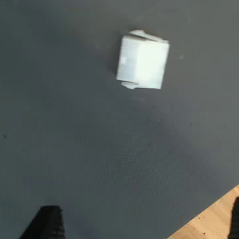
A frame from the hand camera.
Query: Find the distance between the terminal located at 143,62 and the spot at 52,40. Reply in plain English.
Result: Around 5.0 centimetres.
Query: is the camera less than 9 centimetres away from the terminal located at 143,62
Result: nope
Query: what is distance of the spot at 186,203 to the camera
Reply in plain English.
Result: It's roughly 25.0 centimetres from the lens.
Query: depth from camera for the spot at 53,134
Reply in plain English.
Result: Around 23.5 centimetres.
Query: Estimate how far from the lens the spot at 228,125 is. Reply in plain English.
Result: Estimated at 23.0 centimetres.
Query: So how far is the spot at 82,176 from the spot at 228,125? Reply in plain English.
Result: Straight line: 9.3 centimetres.
